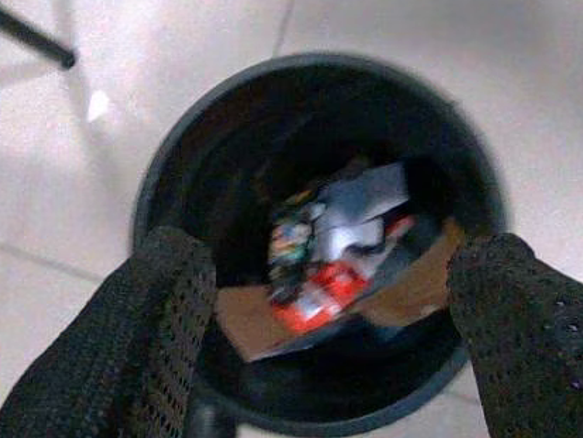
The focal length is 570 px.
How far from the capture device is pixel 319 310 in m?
0.523

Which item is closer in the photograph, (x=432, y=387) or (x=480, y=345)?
(x=480, y=345)

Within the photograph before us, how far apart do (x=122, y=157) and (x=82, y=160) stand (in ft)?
0.188

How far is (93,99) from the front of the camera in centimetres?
73.1

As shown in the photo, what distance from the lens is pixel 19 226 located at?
0.737m

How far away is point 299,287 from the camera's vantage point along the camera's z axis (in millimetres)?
539

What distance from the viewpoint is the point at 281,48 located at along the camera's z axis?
67.5 cm

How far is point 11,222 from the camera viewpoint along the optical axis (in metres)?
0.743

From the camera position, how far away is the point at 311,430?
35.6 cm

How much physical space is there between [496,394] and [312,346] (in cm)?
43.3

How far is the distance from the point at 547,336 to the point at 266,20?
2.194 feet

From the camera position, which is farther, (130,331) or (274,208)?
(274,208)

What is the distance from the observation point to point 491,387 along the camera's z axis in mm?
87

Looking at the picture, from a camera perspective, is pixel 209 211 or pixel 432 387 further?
pixel 209 211

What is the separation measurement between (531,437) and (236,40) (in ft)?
2.200

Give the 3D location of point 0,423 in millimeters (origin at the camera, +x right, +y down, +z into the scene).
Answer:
(-31, 22, 61)

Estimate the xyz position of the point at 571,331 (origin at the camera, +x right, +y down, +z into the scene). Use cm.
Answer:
(3.3, 1.3, 6.8)

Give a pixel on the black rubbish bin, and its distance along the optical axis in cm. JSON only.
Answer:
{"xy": [172, 166], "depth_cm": 41.7}
